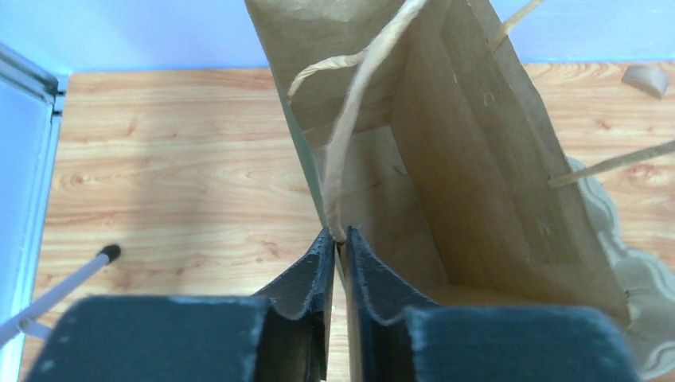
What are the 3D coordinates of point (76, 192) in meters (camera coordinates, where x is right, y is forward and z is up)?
(-0.340, 0.432, 0.002)

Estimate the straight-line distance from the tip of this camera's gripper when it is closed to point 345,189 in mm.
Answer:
264

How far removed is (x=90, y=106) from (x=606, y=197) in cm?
62.0

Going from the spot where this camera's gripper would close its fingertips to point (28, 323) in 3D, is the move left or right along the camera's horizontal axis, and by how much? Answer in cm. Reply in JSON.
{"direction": "left", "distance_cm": 24.6}

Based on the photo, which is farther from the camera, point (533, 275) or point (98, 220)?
point (98, 220)

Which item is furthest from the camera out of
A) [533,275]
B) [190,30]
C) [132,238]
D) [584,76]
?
[584,76]

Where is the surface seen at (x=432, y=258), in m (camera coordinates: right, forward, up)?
(0.102, 0.395, -0.073)

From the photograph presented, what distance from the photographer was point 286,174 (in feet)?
1.408

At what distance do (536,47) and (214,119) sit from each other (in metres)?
0.418

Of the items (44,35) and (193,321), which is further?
(44,35)

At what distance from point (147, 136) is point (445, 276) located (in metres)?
0.411

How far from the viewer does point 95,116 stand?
1.485 feet

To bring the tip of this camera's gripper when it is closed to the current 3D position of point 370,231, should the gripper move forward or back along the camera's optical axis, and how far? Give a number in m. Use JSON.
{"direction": "forward", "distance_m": 0.253}

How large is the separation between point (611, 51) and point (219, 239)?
545mm

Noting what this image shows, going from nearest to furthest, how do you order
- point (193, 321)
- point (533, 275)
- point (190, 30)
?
point (193, 321) → point (533, 275) → point (190, 30)

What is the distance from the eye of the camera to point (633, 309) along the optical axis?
1.144 feet

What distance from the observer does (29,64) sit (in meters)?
0.449

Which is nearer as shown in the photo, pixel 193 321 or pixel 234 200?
pixel 193 321

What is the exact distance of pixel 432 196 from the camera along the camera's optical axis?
35.4 cm

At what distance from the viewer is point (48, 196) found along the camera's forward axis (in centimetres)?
43.3

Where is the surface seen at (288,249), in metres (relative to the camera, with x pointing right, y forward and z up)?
(-0.066, 0.410, -0.066)

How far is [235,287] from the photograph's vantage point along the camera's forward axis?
1.322 feet

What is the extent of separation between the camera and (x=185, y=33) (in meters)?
0.399

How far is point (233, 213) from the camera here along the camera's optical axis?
1.381 ft

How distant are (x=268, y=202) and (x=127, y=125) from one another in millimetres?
219

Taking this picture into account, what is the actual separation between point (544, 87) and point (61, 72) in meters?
0.654

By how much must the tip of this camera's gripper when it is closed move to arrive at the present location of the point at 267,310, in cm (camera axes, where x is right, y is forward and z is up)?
(-0.6, -11.6, 0.6)
